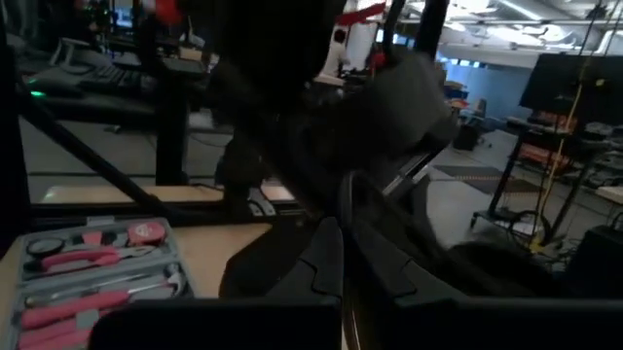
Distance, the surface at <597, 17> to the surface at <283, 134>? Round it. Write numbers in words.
five hundred sixty-three centimetres
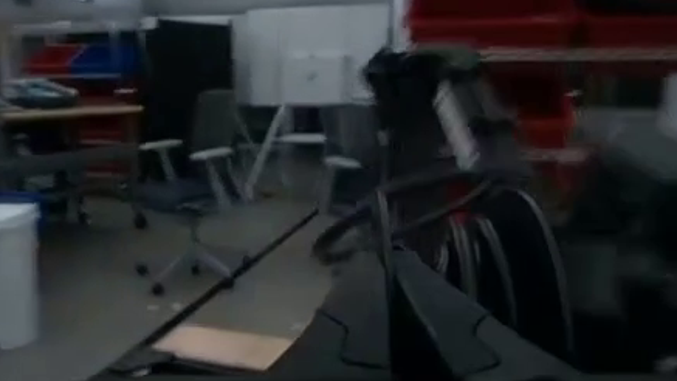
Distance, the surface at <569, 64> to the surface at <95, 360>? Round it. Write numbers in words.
two hundred sixteen centimetres
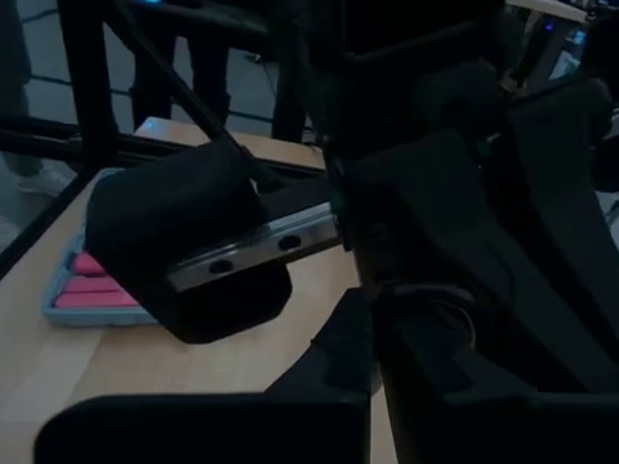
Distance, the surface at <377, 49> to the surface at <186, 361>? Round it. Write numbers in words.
thirty-six centimetres
